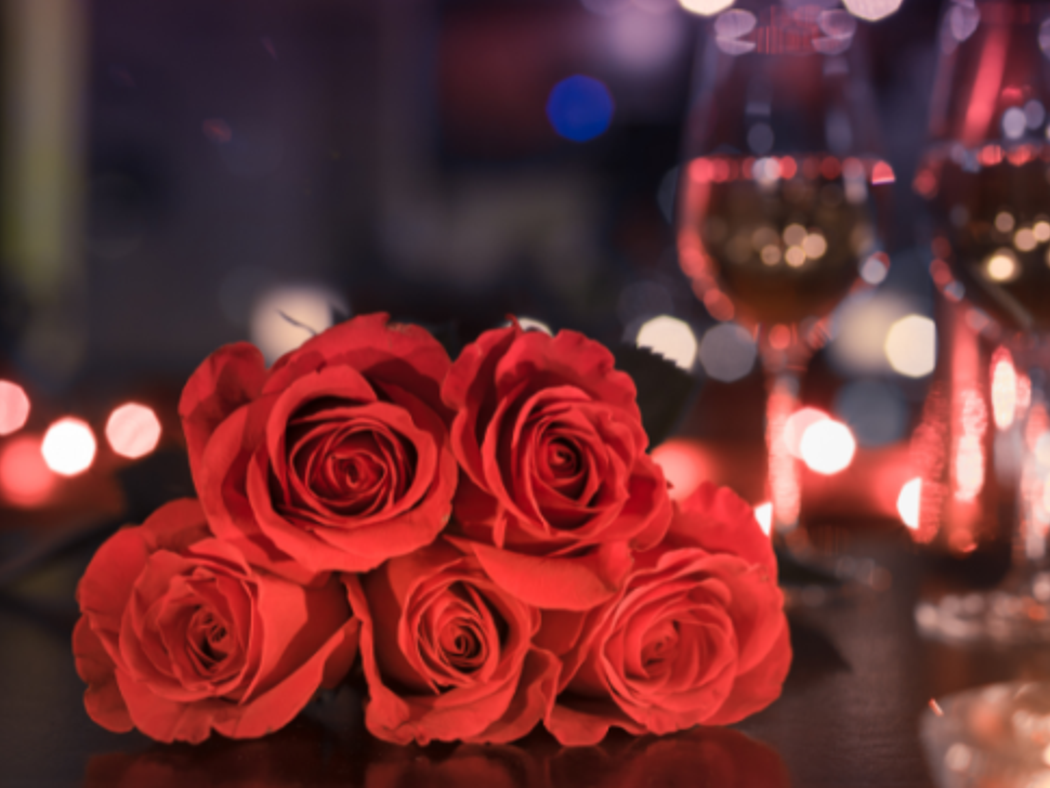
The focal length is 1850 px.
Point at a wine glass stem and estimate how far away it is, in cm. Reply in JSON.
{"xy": [1035, 494], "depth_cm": 62.4}
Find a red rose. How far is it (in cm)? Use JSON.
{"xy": [202, 635], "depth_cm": 43.1}
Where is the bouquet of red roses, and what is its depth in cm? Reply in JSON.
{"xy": [431, 557], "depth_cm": 43.7}
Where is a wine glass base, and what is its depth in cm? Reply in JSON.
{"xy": [1005, 618], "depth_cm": 58.6}
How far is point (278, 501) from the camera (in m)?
0.427
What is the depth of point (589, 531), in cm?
42.5
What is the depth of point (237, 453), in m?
0.427
